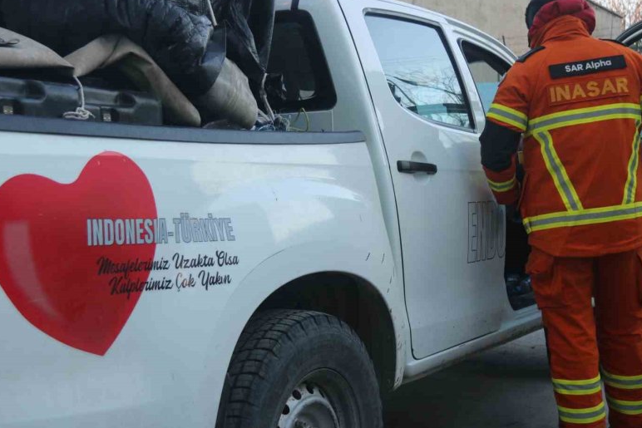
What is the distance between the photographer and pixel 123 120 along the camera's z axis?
2128mm

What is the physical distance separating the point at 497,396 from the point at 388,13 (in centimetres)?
240

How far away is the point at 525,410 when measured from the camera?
443cm

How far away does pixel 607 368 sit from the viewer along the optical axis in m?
3.46

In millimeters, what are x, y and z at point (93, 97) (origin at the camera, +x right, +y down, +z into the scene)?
(-575, -294, 2085)

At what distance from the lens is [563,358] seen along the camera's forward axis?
3.27 m

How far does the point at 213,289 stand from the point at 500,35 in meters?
28.0

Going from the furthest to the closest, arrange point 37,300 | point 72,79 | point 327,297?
1. point 327,297
2. point 72,79
3. point 37,300

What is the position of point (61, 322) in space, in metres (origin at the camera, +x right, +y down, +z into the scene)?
(-0.55, 0.23, 1.76)

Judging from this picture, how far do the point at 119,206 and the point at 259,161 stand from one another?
1.93ft

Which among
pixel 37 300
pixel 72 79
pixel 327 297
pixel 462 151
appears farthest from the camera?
pixel 462 151

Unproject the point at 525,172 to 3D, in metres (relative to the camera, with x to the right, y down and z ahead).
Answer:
(0.87, -0.18, 3.44)

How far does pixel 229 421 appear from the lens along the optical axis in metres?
2.21

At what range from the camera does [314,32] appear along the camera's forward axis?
3206mm

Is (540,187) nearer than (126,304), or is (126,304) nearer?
(126,304)

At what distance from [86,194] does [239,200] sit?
0.51 meters

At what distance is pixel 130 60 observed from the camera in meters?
2.31

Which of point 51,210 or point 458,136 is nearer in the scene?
point 51,210

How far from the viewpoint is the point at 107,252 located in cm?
185

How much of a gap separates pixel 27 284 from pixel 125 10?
2.90 feet

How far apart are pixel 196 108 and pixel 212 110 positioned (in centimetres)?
5

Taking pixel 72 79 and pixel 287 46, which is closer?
pixel 72 79

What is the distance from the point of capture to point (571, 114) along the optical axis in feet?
10.6
